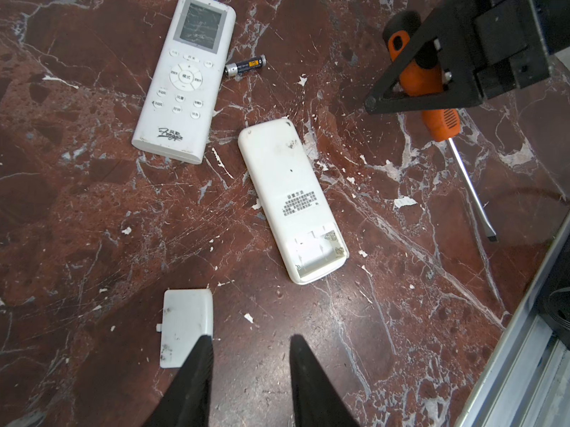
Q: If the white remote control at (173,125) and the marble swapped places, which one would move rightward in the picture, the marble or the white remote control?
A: the marble
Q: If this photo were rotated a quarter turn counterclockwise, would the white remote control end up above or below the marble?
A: above
